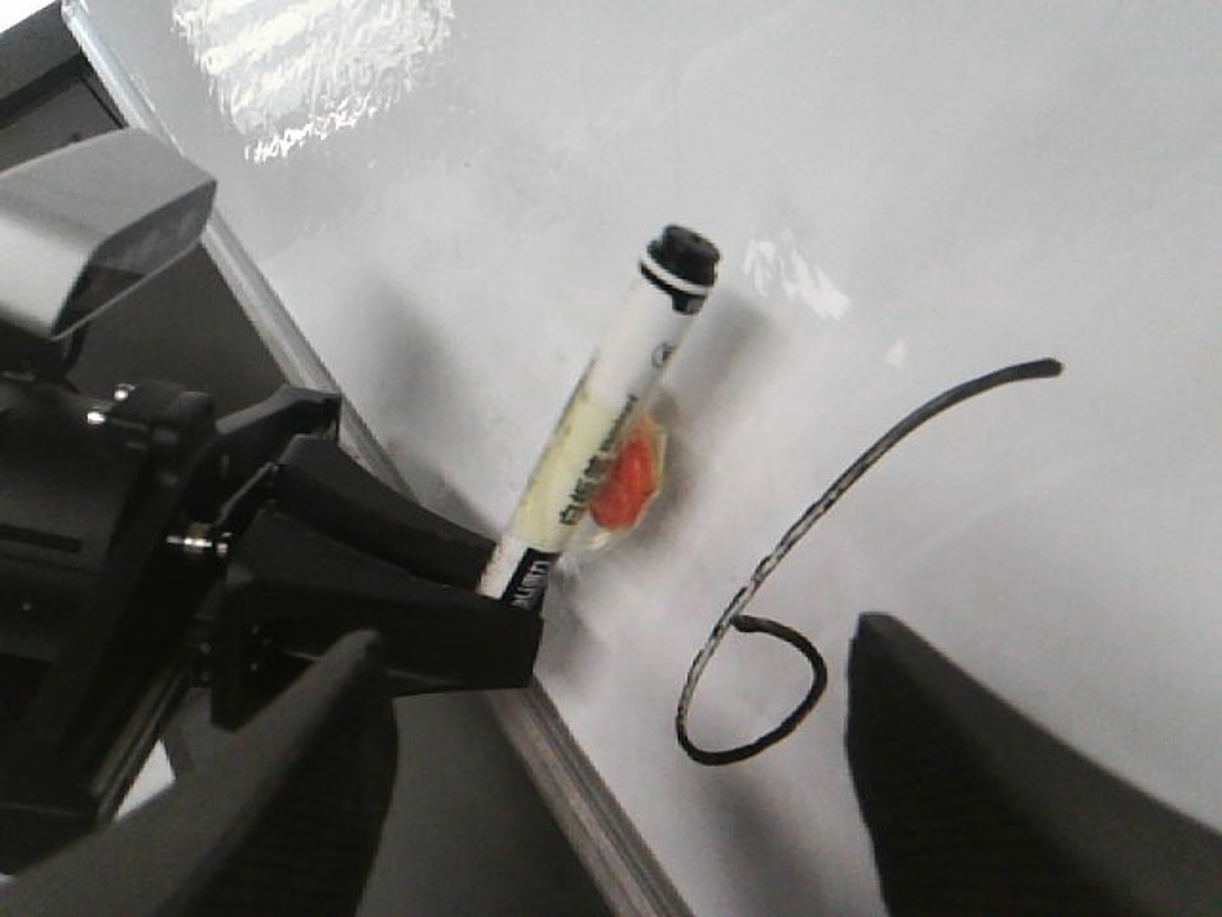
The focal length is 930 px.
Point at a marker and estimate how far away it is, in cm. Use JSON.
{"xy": [663, 300], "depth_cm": 19.8}
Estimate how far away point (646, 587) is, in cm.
24.7
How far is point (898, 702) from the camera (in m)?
0.096
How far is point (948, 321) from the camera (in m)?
0.190
